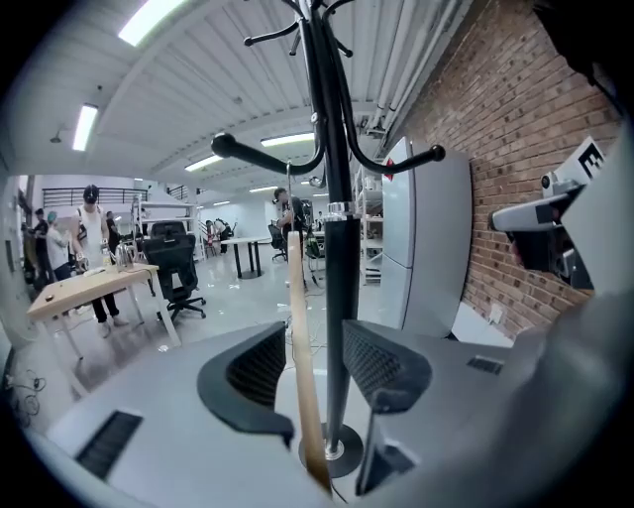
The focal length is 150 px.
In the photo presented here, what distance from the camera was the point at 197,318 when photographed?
1398mm

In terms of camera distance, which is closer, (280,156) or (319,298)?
(319,298)

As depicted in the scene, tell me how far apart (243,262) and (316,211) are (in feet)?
8.748

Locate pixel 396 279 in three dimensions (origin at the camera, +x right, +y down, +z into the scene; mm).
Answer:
(605, 201, 1054)

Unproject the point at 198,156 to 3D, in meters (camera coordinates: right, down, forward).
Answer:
(-2.593, -2.112, 2.393)

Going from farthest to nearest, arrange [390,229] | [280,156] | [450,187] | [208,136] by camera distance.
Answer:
[280,156] → [208,136] → [390,229] → [450,187]

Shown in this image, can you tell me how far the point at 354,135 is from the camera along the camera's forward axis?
15.7 centimetres

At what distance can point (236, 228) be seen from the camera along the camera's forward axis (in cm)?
441.3

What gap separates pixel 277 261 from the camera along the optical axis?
3.900 metres

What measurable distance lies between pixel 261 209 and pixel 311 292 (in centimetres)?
337.1

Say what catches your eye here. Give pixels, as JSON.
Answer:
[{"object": "wooden clothes hanger", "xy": [301, 332]}]

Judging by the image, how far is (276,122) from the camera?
1979 mm

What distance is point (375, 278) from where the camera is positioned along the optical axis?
2261 mm

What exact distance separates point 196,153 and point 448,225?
13.580 feet

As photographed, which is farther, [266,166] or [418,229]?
[418,229]

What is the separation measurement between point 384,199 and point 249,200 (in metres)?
4.283

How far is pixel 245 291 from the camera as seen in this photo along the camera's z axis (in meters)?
2.188

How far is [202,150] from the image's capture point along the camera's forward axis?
2207mm
